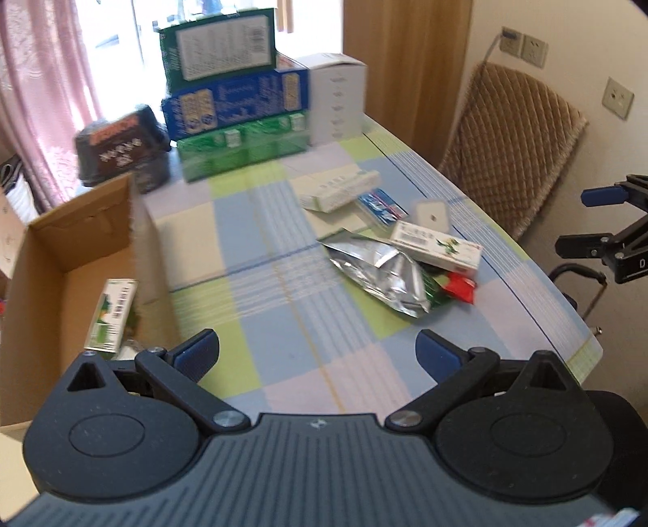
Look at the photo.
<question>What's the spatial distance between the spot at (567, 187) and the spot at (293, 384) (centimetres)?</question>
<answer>94.5 cm</answer>
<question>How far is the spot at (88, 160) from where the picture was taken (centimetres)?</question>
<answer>41.3 cm</answer>
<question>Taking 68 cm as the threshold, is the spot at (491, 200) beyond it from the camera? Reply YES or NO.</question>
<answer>YES</answer>
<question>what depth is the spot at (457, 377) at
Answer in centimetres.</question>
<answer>7.5 cm</answer>
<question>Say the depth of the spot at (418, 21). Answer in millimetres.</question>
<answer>658 mm</answer>
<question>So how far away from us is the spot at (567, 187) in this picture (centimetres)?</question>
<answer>68.2 cm</answer>
